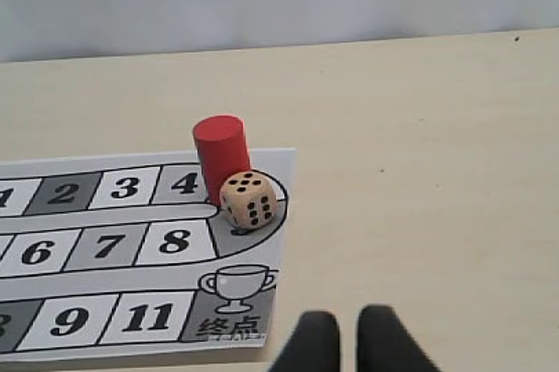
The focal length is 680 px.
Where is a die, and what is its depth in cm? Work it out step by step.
Position in the image: (246, 192)
Edges: (243, 173), (252, 229)
Apparent size = √((252 - 243)² + (229 - 173)²) = 57 px
Actual size ≈ 3.7 cm
Distance from the camera = focal length · actual size / apparent size = 680 · 3.7 / 57 = 44.1 cm
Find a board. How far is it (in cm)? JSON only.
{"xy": [102, 255], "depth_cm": 44.3}
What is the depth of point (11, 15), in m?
0.703
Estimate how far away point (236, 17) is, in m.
0.681
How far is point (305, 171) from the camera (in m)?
0.499
